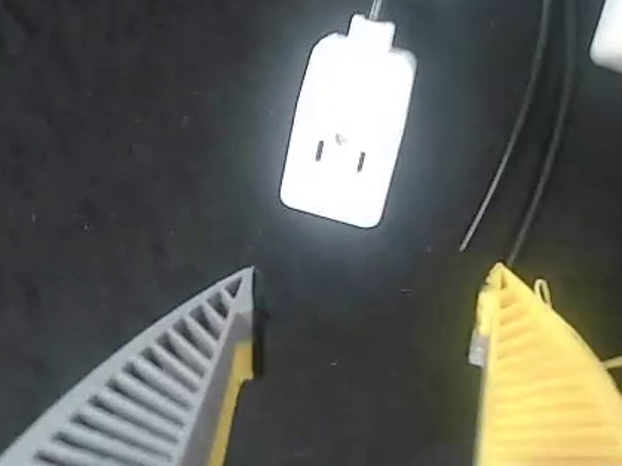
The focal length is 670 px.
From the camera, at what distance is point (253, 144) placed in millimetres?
214

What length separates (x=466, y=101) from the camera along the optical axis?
19.9cm

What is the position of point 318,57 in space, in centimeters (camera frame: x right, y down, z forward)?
(0.2, -4.8, 18.2)

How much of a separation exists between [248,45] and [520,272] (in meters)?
0.11

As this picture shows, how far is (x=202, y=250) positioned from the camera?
0.23 m

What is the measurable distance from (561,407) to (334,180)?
110 mm

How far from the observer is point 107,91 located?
0.713 ft

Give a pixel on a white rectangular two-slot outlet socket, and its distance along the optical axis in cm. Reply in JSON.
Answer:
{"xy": [348, 134], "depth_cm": 18.7}

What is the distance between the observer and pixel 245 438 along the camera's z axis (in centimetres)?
24.2

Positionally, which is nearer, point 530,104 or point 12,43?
point 530,104

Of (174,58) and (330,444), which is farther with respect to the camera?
(330,444)

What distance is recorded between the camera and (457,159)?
203 millimetres

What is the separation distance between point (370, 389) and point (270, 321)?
40mm

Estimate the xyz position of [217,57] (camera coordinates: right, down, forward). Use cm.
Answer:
(-2.9, -5.5, 20.8)

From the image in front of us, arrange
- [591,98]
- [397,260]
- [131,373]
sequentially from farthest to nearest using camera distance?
[397,260], [591,98], [131,373]

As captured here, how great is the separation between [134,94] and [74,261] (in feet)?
0.20

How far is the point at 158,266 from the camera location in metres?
0.23

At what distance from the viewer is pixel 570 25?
187 millimetres
